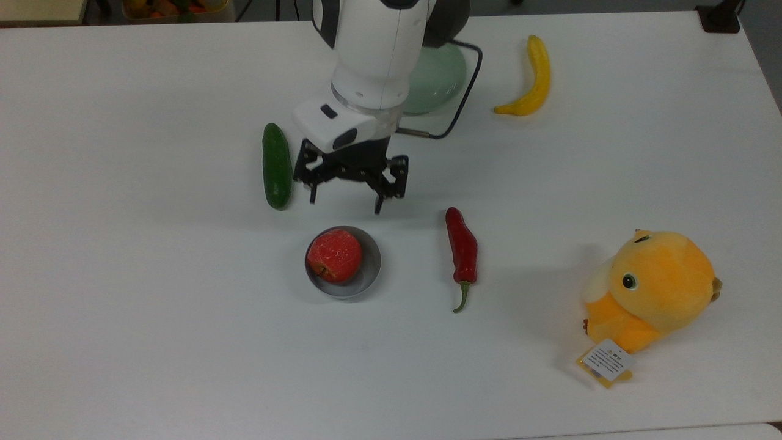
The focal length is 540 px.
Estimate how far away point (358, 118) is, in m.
0.58
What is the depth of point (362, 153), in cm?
64.5
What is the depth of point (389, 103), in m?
0.58
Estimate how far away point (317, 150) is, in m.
0.69
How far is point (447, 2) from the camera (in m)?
0.60
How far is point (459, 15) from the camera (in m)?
0.61
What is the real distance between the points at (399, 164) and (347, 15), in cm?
22.7
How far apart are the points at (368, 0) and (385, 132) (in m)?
0.16
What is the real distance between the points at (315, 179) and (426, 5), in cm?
28.8
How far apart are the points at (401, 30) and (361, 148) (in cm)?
16.3
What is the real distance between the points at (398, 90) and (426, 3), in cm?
9.6
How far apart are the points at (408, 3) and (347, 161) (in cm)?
21.2
